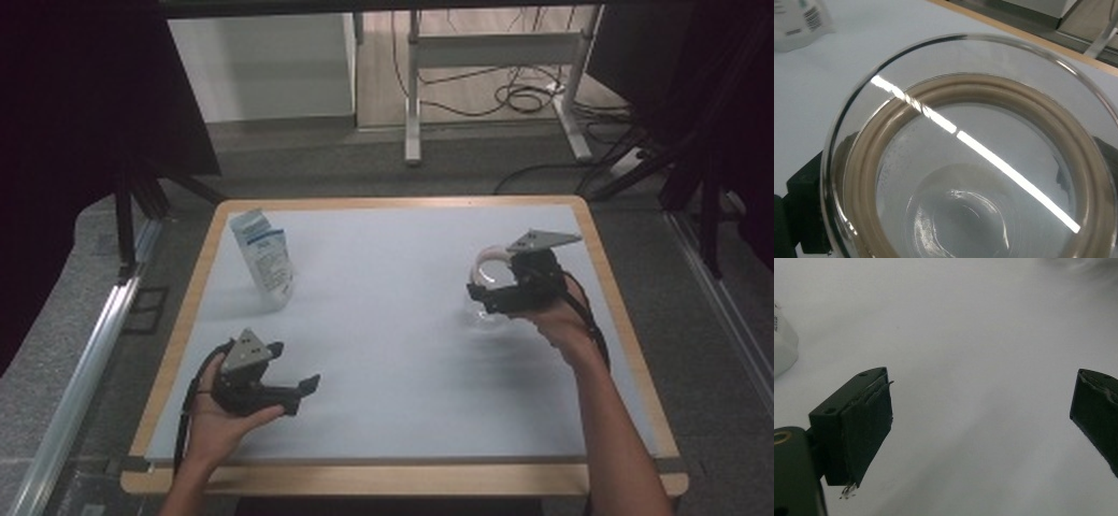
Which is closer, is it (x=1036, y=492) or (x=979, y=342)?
(x=1036, y=492)

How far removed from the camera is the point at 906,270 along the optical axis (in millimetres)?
280

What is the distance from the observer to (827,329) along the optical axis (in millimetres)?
221

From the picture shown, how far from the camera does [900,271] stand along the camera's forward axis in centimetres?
27.9

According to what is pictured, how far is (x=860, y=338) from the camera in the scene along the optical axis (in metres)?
0.214

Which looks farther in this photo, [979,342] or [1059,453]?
[979,342]

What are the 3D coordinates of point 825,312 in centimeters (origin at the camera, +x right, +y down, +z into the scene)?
(-11.6, -7.2, 23.5)

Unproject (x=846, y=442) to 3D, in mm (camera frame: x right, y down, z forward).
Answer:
(-29, 17, 72)

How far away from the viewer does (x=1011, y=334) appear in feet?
0.717

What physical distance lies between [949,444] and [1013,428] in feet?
0.153

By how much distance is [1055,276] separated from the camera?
0.279 metres

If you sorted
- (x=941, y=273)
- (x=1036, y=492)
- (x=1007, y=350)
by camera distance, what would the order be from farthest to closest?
(x=941, y=273), (x=1007, y=350), (x=1036, y=492)

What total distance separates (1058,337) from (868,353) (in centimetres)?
17.6

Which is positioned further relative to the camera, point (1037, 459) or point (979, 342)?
point (979, 342)

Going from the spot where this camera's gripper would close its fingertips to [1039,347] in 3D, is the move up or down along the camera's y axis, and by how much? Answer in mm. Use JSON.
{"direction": "up", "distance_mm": 38}

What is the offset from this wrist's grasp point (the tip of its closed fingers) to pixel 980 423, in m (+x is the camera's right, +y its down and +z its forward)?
(0.006, 0.024, 0.056)

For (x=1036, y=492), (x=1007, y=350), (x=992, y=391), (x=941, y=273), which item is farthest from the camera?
(x=941, y=273)

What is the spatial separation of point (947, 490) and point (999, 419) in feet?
0.198

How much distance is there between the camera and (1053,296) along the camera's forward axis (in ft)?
0.838

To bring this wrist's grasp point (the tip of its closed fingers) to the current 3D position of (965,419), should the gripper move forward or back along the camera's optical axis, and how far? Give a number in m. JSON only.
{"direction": "forward", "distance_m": 0.057}

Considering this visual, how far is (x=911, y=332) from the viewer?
219mm

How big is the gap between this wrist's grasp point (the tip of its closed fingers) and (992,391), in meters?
0.073

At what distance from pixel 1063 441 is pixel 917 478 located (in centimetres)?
10.2

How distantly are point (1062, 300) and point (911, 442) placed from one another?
0.224m

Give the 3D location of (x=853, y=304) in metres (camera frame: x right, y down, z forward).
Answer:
(-0.092, -0.082, 0.242)

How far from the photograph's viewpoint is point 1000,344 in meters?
0.211

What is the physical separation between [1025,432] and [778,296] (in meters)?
0.270
